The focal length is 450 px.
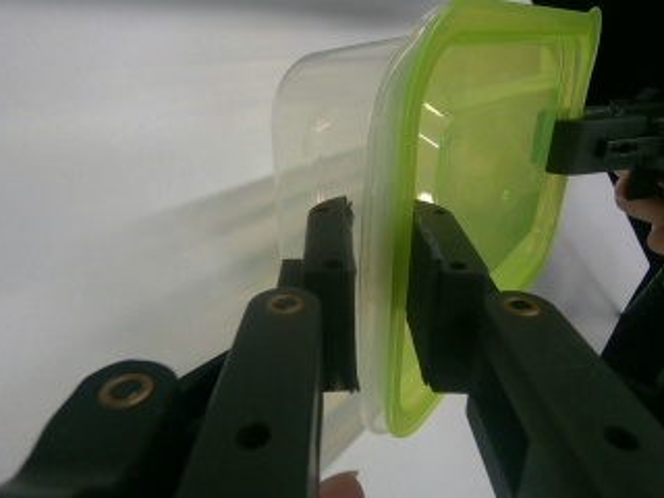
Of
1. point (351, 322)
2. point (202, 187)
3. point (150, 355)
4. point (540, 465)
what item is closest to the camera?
point (540, 465)

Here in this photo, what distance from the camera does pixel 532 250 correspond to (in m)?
0.24

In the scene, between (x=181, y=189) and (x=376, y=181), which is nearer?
(x=376, y=181)

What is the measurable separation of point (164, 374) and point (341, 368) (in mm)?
34

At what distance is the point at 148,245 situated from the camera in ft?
0.47

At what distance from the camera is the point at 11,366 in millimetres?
113

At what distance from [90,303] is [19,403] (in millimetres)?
29

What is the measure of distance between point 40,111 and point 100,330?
0.224ft

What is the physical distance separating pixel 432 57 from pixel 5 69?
0.12 metres

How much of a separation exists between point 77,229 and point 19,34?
0.208 feet

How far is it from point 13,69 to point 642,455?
0.17 m

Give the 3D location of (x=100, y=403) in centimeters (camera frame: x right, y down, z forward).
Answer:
(-2.9, 1.9, 5.6)

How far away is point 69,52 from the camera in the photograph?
146 millimetres

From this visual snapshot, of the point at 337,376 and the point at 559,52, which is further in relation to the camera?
the point at 559,52

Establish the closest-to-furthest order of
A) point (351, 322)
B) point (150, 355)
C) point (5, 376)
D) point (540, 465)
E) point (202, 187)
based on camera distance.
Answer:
point (540, 465), point (351, 322), point (5, 376), point (150, 355), point (202, 187)

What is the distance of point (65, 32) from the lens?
0.15 meters

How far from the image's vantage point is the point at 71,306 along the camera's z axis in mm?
125

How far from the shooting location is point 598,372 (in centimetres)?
6.0

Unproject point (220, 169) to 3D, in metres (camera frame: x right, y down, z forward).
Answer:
(-0.042, -0.030, 0.170)

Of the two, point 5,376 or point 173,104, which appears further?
point 173,104

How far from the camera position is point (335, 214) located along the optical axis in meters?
0.11

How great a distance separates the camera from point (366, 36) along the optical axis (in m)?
0.26

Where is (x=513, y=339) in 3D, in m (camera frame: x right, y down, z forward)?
(0.028, 0.014, 0.067)
